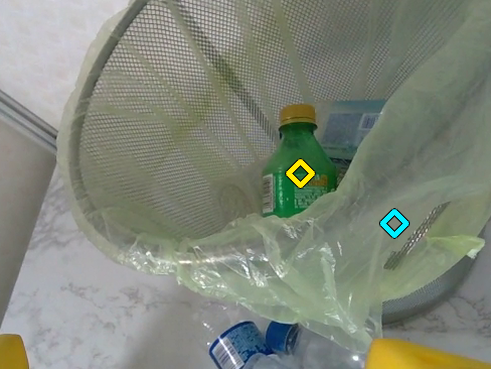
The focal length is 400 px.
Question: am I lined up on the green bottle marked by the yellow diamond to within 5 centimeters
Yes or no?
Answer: no

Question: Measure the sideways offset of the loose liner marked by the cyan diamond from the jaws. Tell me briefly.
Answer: 6.6 centimeters right, roughly.

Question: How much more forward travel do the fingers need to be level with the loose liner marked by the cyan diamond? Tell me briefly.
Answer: Around 4.8 centimeters forward.

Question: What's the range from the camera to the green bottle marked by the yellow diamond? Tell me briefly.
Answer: It's 30.7 centimeters away.

